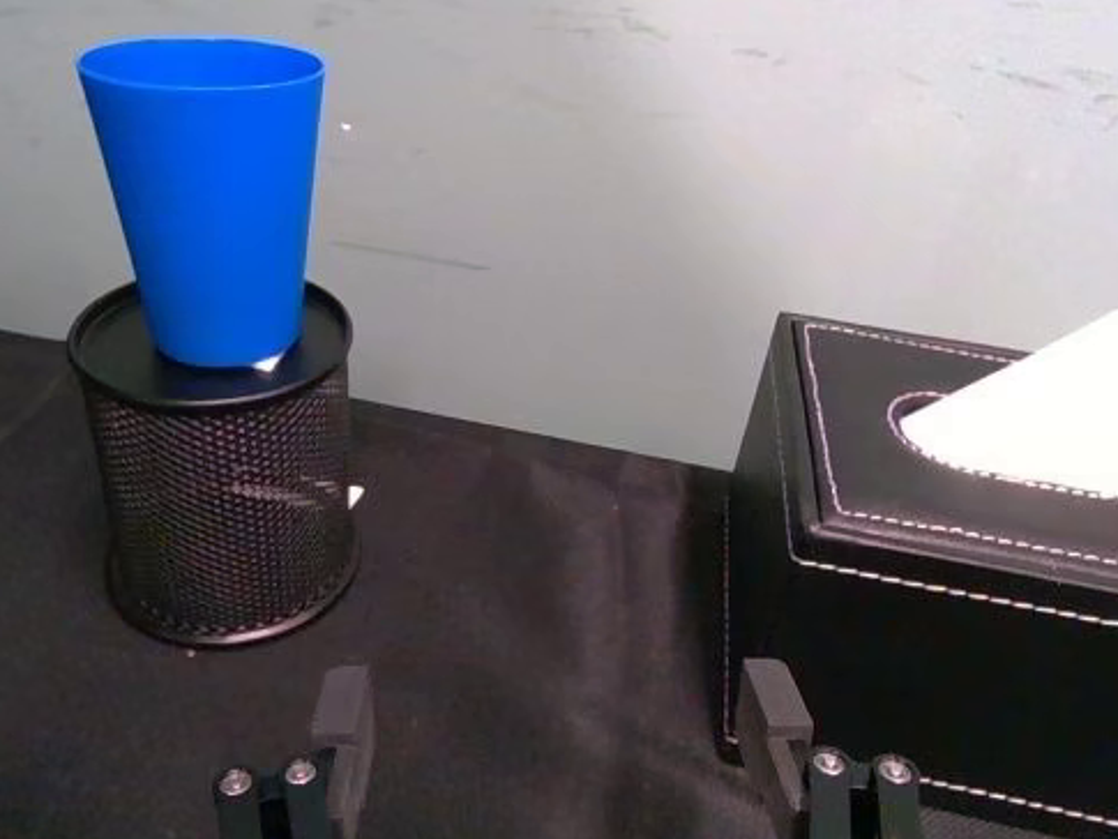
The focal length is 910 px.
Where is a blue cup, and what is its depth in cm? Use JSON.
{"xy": [206, 121], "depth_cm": 21.6}
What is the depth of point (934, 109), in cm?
54.3
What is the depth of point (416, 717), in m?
0.279
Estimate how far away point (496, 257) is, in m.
0.666
